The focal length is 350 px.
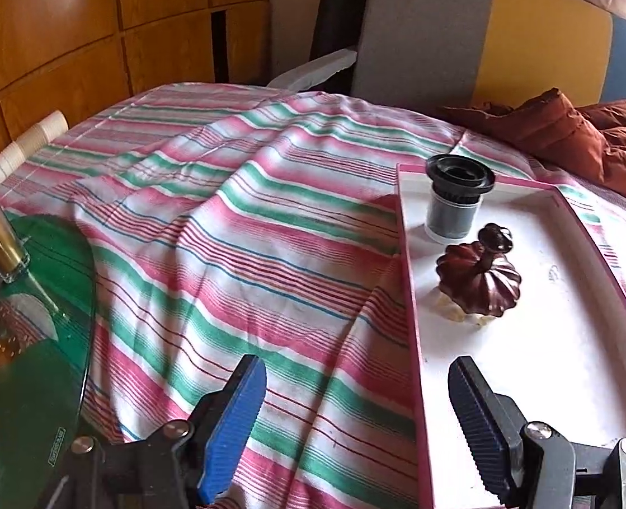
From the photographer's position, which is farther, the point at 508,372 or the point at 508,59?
the point at 508,59

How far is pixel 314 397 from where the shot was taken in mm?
190

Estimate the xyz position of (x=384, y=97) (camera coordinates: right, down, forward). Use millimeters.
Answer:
(211, -492, 979)

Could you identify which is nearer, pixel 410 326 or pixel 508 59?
pixel 410 326

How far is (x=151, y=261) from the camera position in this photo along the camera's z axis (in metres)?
0.282

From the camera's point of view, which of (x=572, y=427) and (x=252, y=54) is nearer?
(x=572, y=427)

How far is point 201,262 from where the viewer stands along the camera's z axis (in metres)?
0.272

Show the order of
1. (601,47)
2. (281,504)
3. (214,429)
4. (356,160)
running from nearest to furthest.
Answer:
(214,429) < (281,504) < (356,160) < (601,47)

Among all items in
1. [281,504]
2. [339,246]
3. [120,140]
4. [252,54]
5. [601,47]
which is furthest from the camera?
[252,54]

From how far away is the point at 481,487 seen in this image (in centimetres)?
13.9

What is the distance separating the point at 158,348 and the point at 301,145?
30.1 cm

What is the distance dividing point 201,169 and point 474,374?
1.238 ft

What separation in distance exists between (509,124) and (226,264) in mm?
420

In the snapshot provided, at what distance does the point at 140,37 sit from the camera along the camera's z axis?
73.6 centimetres

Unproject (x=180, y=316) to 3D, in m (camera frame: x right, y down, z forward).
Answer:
(-0.092, 0.041, 0.222)

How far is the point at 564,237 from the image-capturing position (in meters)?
0.281

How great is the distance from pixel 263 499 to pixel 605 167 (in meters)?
0.563

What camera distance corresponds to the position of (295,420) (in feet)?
0.588

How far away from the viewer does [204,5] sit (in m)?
0.879

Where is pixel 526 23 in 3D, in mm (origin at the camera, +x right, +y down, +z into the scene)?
(564, -661, 656)

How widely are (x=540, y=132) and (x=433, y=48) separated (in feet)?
2.044

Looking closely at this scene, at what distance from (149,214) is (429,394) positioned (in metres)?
0.310

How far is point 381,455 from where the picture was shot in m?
0.161
